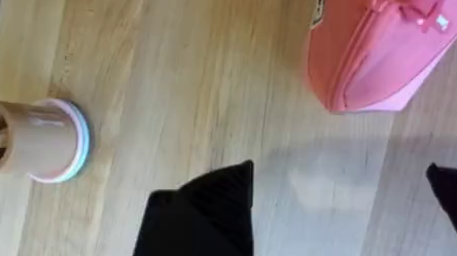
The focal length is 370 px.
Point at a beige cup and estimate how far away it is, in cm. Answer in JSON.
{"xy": [32, 139], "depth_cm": 30.1}
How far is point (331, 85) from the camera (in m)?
0.22
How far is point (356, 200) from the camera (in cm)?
27.2
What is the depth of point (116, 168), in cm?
34.1
